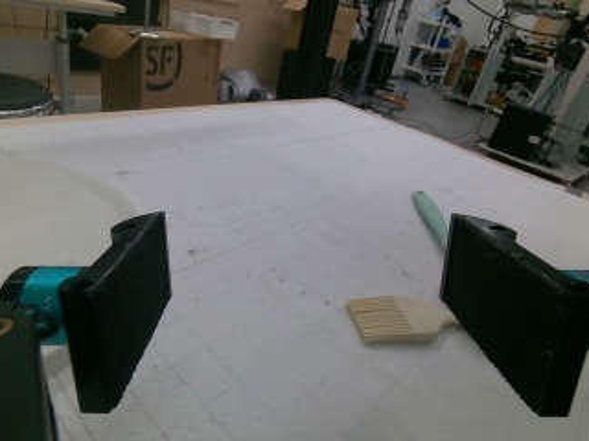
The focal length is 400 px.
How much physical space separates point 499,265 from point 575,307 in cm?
1.9

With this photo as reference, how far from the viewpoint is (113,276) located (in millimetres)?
72

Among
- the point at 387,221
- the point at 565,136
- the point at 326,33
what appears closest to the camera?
the point at 387,221

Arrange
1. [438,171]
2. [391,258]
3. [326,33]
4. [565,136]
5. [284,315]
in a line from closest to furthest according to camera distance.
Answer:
[284,315]
[391,258]
[438,171]
[326,33]
[565,136]

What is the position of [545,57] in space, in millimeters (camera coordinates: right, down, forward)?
(2604, -1695, 4295)

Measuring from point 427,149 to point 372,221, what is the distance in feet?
0.933

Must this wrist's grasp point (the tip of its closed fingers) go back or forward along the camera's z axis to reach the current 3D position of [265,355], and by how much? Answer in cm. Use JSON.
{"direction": "forward", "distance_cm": 7.8}

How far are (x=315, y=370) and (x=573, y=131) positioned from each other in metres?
3.437

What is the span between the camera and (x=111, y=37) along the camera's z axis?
1578 millimetres

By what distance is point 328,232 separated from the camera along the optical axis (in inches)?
12.11

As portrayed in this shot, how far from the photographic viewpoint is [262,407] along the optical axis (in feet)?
0.550

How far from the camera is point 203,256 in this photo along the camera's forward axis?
24.7 centimetres

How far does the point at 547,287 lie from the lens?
0.072m

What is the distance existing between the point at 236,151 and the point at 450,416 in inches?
12.01

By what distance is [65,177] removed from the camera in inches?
10.66

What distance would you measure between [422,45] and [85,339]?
567.3 centimetres

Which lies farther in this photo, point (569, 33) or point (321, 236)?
point (569, 33)

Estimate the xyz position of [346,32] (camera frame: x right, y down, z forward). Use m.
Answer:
(0.368, -1.340, 2.856)

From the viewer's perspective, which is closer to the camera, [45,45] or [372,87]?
[45,45]

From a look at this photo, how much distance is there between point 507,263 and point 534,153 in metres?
3.239

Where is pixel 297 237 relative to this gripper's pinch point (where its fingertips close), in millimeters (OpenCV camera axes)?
(-1, 5, 178)

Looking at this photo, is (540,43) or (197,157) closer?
(197,157)

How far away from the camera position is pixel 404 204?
386 mm

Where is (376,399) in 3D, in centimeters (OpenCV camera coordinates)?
(3.7, 8.2, 18.5)

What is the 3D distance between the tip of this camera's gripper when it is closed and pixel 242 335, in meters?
0.103

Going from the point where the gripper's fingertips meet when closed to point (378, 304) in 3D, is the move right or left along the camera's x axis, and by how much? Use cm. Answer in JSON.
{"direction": "right", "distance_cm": 4.6}

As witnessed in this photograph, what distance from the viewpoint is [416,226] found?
35.0 cm
